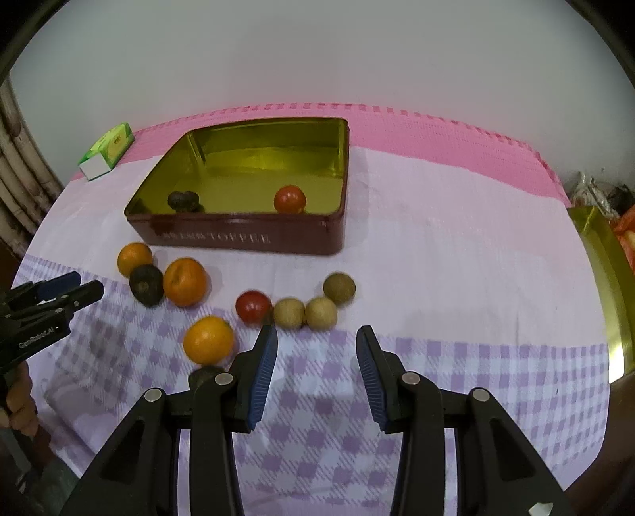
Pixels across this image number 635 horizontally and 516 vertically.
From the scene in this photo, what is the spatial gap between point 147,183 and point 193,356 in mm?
218

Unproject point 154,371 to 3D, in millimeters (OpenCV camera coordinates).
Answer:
(-141, 90, 167)

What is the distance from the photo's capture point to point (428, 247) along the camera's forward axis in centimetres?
21.6

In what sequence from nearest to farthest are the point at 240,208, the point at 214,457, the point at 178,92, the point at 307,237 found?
the point at 214,457
the point at 307,237
the point at 240,208
the point at 178,92

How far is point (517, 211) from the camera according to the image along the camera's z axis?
9.41 inches

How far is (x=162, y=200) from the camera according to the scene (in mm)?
269

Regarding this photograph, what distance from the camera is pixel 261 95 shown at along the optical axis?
383 mm

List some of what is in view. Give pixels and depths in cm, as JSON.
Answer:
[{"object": "cloth", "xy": [304, 390], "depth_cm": 16.0}]

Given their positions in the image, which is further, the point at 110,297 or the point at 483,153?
the point at 483,153

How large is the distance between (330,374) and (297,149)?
277mm

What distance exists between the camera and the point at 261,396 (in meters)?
0.080

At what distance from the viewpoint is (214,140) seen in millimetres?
299

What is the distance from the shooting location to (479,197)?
250 millimetres

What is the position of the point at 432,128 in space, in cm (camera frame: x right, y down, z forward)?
(19.6, -23.5, 32.8)

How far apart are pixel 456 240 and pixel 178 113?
23.62 inches

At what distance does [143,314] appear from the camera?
0.194 m

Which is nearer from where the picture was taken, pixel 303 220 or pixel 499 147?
pixel 303 220

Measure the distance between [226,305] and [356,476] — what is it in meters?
0.171
